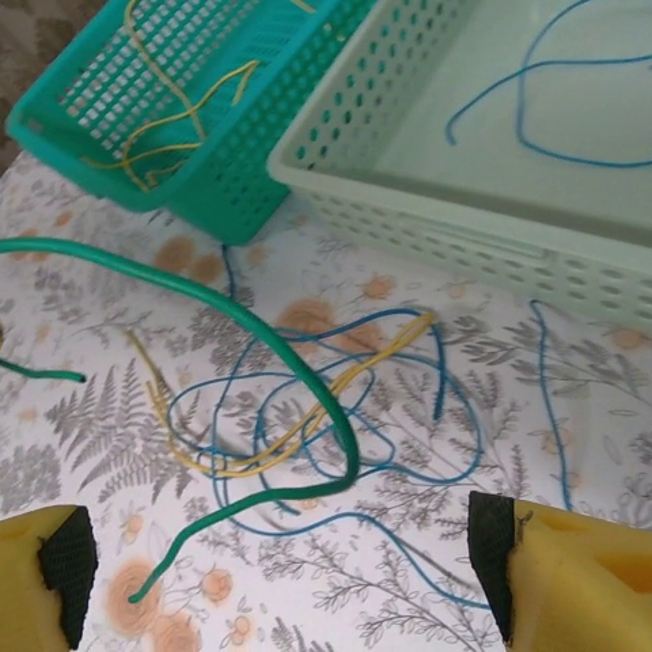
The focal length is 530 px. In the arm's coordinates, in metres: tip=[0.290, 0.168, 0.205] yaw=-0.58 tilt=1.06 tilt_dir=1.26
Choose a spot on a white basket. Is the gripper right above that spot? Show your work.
White basket: at (607, 245)
Going straight down, the gripper lands at: (458, 603)
Gap right in the image ≈ 0.090 m
Gap up in the image ≈ 0.112 m
Image right, in the arm's axes = (cos(yaw), sin(yaw)) = (cos(-0.58), sin(-0.58)) = (0.836, -0.548)
Image up, in the arm's axes = (-sin(yaw), cos(yaw)) = (0.548, 0.836)
Move = gap right × image right + gap up × image up = 0.090 × (0.836, -0.548) + 0.112 × (0.548, 0.836) = (0.137, 0.044) m
Goal = tip + move = (0.290, 0.168) + (0.137, 0.044) = (0.427, 0.212) m
Distance to move = √(0.137² + 0.044²) = 0.144 m
Lined up (within 0.02 m)? 0.144 ≥ 0.02, so no
